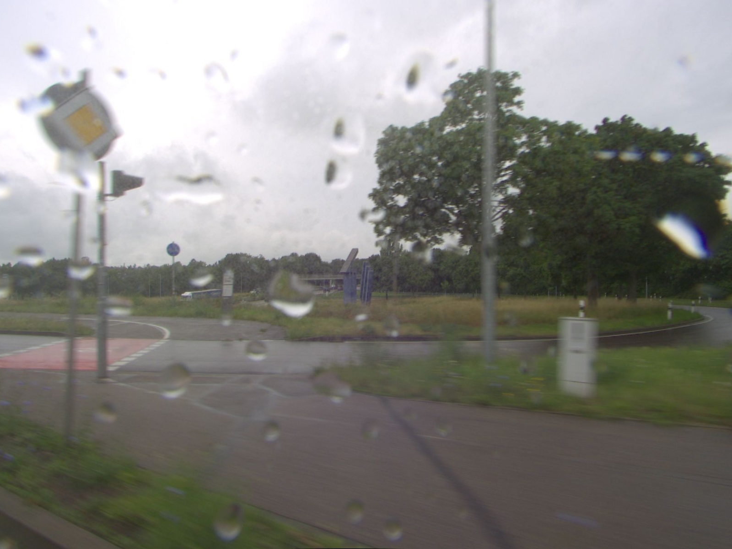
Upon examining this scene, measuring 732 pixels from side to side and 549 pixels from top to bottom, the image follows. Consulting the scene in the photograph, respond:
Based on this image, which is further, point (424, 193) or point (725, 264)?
point (725, 264)

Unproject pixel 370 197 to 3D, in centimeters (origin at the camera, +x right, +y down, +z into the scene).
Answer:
(21, -374, 2299)

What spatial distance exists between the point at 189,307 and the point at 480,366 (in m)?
17.3

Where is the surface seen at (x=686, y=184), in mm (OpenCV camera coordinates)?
(15476, -4196, 22546)

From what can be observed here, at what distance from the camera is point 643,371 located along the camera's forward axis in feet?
21.9

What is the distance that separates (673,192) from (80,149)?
29.0m

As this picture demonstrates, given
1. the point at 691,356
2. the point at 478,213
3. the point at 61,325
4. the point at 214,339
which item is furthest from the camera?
the point at 478,213

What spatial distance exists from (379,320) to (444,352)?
11.3 m

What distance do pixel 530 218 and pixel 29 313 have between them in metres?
26.3

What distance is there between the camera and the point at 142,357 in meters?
9.99

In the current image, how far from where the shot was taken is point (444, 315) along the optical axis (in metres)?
18.8

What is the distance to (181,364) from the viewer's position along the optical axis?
9.08 meters

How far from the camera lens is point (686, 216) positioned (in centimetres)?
2419

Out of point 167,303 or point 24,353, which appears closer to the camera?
point 24,353

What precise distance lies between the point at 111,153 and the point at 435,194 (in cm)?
1749

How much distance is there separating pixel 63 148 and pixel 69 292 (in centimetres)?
2608

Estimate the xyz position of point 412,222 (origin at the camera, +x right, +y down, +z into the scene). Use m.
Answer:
(2.01, -2.19, 19.81)

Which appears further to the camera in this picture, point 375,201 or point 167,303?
point 167,303

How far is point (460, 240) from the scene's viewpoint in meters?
24.2

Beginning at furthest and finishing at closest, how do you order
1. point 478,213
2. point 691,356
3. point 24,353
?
point 478,213, point 24,353, point 691,356

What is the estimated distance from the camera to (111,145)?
356 centimetres

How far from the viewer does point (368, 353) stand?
26.6 ft

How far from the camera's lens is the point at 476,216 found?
20193 millimetres
